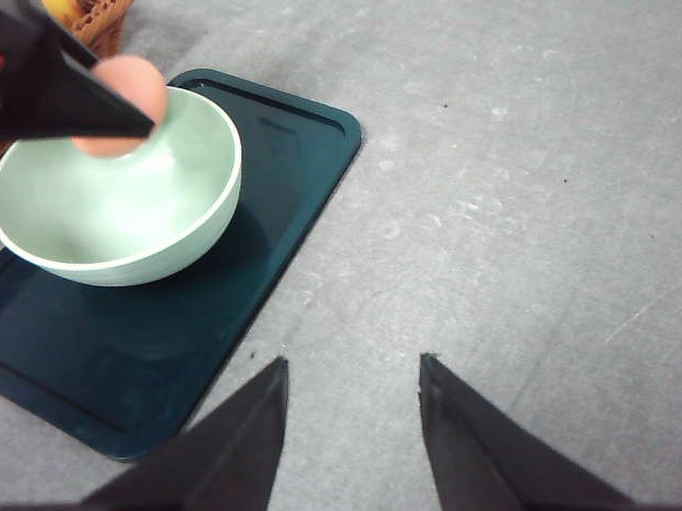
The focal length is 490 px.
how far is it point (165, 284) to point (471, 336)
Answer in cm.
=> 18.3 cm.
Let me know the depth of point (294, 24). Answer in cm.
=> 44.3 cm.
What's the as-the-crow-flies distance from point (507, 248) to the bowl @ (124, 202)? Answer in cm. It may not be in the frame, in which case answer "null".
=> 24.6 cm.
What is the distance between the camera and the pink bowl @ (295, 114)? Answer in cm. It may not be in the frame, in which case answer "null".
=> null
